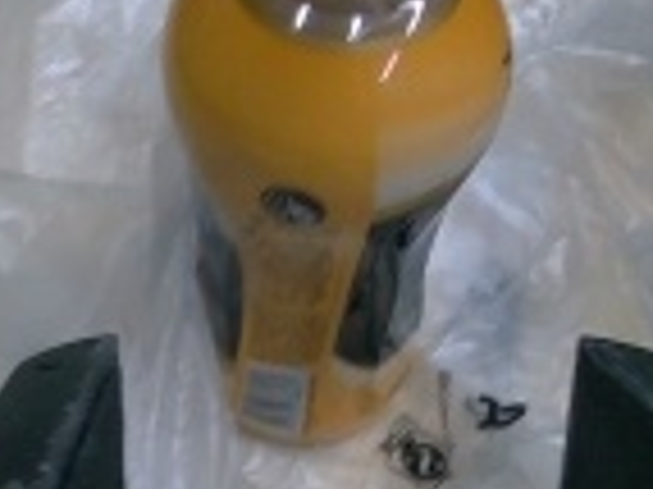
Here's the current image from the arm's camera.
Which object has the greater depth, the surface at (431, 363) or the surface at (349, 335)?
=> The surface at (431, 363)
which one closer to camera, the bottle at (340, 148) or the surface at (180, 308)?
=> The bottle at (340, 148)
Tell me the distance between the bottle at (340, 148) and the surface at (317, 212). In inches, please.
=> About 0.5 inches
